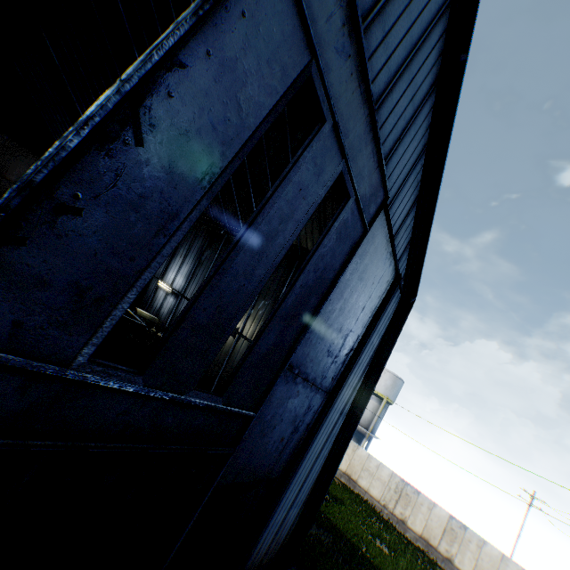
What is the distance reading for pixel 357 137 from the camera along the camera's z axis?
4824mm

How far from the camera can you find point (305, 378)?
22.6ft

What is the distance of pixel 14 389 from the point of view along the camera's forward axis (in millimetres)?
2355

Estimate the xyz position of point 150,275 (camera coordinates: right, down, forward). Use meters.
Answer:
(-1.37, -0.09, 2.89)

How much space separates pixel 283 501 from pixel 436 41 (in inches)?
496

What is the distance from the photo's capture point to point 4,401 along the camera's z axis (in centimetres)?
233

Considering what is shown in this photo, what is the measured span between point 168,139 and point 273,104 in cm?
141

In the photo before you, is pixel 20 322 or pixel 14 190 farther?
pixel 20 322

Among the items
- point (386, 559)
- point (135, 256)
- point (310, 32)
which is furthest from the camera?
point (386, 559)

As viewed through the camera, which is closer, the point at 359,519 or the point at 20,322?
the point at 20,322

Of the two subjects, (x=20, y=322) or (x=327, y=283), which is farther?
(x=327, y=283)

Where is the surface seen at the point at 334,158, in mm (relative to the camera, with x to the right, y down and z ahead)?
(788, -2009, 4543)

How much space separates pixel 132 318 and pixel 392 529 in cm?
2664

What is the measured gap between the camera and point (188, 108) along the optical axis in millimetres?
2629

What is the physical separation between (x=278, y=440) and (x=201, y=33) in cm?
745

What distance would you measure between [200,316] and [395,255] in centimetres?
675

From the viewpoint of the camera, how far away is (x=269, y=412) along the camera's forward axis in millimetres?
6102

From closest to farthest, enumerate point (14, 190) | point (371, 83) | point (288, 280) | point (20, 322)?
1. point (14, 190)
2. point (20, 322)
3. point (371, 83)
4. point (288, 280)

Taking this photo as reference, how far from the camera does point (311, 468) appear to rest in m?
9.67

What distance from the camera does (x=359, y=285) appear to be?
742 centimetres

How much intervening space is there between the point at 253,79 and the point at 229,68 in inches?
12.6

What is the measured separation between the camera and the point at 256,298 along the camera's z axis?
49.9 ft

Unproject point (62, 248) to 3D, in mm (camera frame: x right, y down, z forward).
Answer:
(-1776, -288, 2277)
